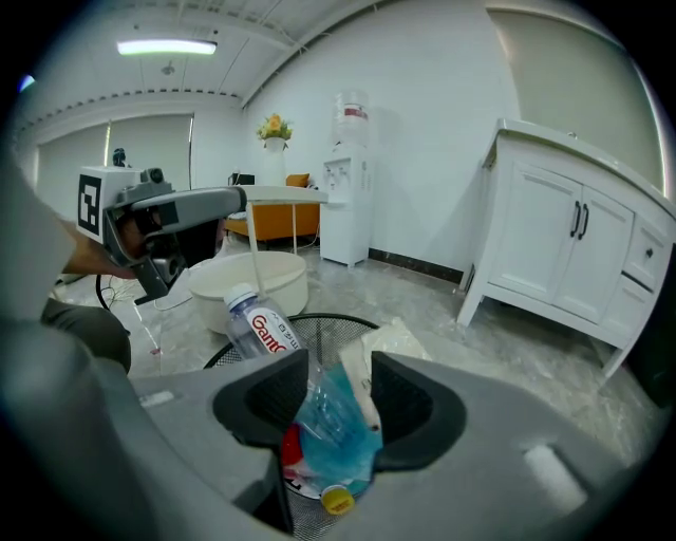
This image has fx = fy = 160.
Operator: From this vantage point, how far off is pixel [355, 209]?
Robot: approximately 1045 mm
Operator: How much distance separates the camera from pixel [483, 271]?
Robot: approximately 477 mm
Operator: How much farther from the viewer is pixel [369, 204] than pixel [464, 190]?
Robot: approximately 383 mm
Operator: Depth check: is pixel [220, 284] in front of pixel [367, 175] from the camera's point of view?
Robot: yes
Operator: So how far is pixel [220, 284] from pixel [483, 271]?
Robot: approximately 909 mm
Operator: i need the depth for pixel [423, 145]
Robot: approximately 840 mm
